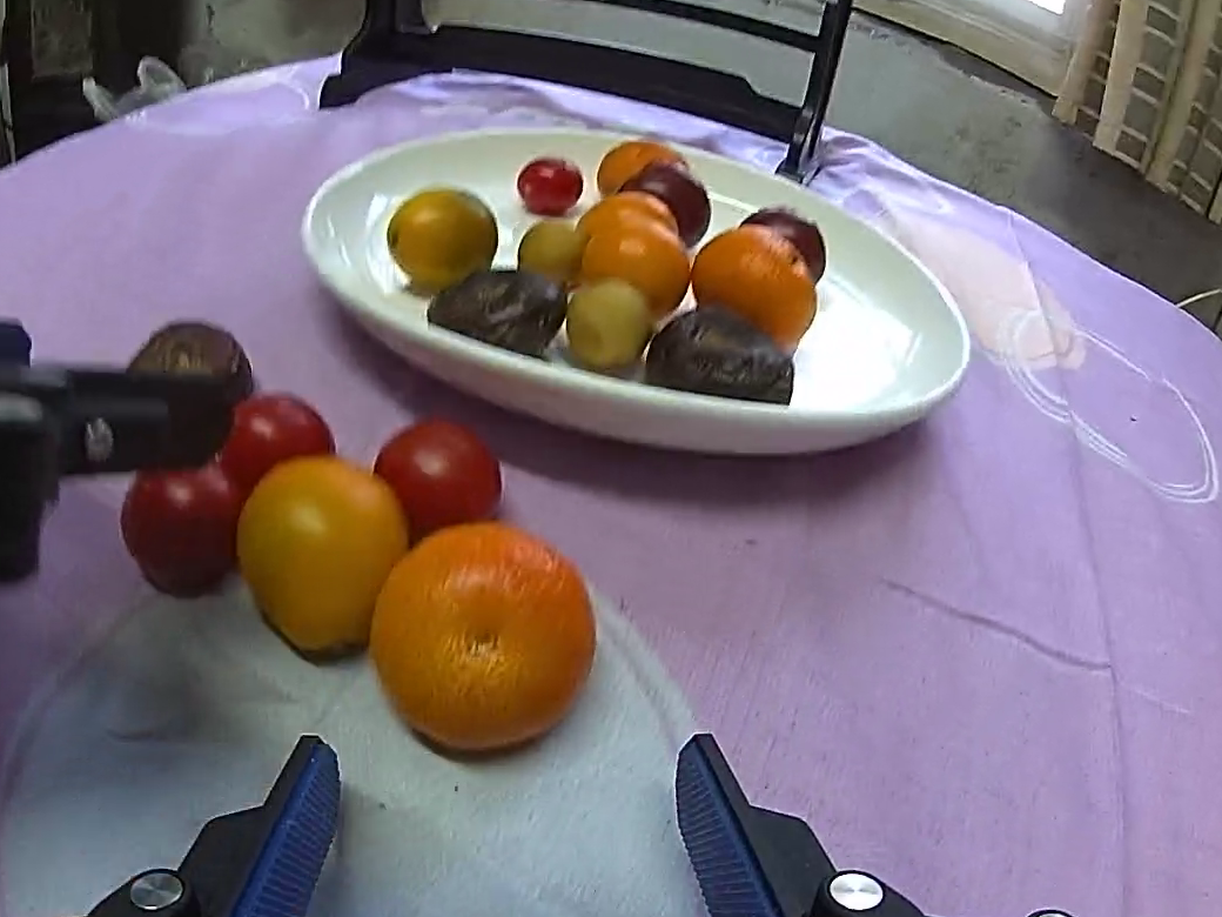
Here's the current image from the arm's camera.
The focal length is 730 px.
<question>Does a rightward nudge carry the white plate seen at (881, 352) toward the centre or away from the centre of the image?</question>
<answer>away from the centre</answer>
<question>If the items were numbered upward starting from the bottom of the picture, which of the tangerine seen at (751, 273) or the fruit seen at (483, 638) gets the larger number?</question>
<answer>the tangerine</answer>
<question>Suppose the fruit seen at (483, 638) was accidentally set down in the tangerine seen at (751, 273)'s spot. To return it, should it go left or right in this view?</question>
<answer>left</answer>
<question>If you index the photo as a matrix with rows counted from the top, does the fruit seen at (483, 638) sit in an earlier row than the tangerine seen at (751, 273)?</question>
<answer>no</answer>
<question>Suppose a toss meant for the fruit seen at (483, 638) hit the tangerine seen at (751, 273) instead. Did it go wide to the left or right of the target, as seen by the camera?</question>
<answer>right</answer>
